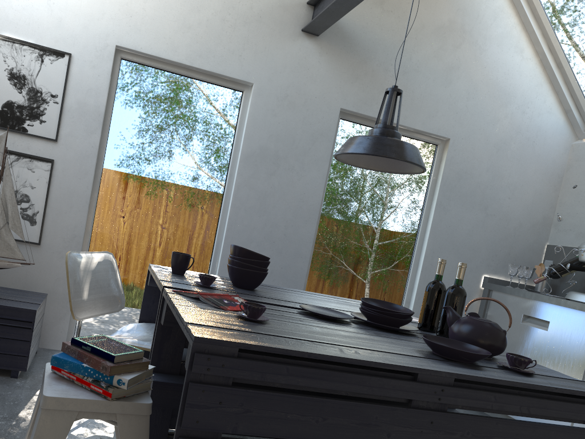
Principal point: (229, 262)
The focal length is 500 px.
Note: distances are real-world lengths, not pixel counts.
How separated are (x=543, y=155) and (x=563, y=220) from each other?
57 cm

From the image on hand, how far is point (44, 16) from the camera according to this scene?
127 inches

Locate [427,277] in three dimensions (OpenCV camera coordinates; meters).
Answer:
(1.61, 0.13, 4.11)

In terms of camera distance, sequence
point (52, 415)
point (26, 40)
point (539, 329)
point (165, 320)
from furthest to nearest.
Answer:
point (539, 329), point (26, 40), point (165, 320), point (52, 415)

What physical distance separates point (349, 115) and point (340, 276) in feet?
4.13

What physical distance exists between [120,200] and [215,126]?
880 mm

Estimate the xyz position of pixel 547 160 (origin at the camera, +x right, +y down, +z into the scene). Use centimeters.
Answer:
(270, -86, 425)

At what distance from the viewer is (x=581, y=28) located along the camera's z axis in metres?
3.78

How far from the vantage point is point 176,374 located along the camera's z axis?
2091 mm

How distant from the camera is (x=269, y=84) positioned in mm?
3622

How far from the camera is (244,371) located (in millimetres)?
1345

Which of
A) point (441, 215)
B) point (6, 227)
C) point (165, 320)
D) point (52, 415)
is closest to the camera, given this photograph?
point (52, 415)

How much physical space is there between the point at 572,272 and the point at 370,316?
2584mm

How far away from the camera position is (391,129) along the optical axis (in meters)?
2.29

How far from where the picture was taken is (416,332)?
2235 mm

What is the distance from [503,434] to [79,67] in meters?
3.13

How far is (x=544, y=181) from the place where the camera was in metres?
4.27

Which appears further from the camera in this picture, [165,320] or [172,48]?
[172,48]

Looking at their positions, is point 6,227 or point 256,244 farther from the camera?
point 256,244

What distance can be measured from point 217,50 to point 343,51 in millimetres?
955

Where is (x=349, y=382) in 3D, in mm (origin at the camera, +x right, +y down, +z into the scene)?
(334, 342, 1424)

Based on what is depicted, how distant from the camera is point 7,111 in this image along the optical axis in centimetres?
324

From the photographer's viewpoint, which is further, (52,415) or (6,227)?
(6,227)
